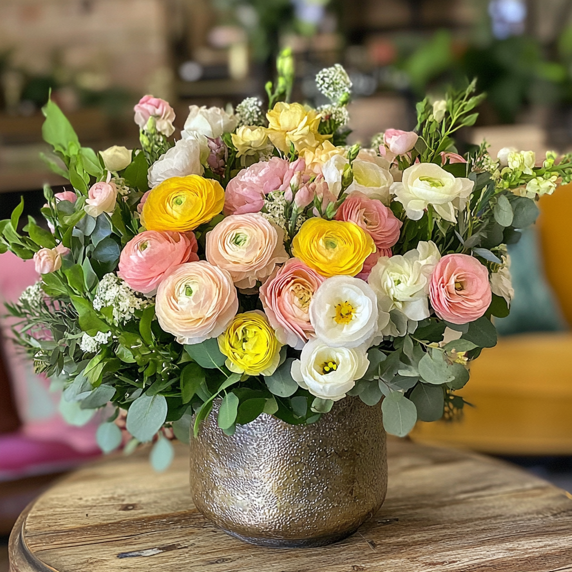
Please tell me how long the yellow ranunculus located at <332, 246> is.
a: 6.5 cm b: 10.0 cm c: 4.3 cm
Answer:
a
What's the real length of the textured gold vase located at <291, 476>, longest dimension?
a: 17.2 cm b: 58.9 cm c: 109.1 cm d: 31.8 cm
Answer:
a
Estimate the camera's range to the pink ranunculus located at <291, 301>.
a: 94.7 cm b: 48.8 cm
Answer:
a
